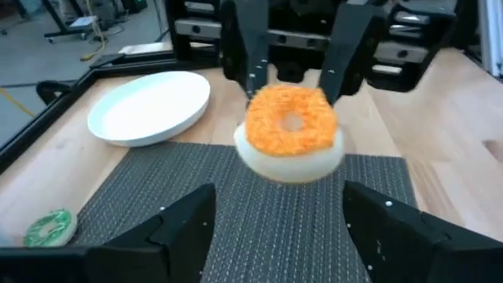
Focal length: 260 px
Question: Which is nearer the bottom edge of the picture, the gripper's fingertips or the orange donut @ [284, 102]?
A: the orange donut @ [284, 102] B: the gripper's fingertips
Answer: B

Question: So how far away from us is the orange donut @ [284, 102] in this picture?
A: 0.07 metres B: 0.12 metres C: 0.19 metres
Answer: B

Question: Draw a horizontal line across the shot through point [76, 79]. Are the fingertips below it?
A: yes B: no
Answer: A

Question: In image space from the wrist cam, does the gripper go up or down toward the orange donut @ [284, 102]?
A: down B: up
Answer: B

